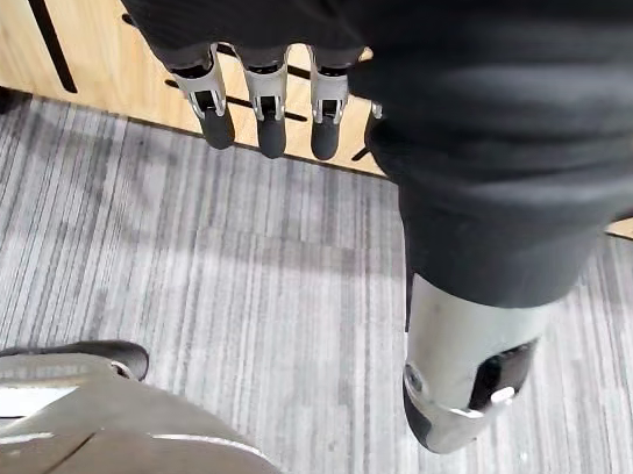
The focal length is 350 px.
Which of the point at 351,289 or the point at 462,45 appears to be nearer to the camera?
the point at 462,45

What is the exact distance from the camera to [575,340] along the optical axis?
855 millimetres

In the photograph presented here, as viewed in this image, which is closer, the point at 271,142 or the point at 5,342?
the point at 271,142

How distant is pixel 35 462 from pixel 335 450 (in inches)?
22.42

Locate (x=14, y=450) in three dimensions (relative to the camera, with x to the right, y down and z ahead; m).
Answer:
(-0.110, 0.078, 0.125)

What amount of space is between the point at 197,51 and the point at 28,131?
0.607 metres

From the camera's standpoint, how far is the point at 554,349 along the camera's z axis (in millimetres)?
828

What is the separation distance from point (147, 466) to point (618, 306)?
116.4 centimetres

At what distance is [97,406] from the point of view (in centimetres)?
17.2

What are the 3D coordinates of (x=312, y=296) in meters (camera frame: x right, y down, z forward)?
(-0.008, 0.109, 0.640)

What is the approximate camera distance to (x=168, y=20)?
0.083 metres

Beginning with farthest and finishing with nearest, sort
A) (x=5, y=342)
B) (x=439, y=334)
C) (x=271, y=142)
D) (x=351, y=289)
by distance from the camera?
(x=351, y=289), (x=5, y=342), (x=271, y=142), (x=439, y=334)

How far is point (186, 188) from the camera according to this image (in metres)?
0.602

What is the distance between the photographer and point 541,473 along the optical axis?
2.466 feet

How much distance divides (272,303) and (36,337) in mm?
343

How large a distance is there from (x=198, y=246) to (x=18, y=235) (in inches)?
9.98

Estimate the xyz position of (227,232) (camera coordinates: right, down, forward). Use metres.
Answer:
(-0.155, -0.007, 0.609)

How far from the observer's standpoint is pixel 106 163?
0.570 meters

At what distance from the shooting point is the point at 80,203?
1.789 feet

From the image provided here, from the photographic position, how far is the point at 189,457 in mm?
136

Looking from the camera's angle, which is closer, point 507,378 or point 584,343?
point 507,378

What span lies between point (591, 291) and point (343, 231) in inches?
27.20

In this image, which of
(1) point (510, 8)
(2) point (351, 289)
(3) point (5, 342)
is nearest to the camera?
(1) point (510, 8)
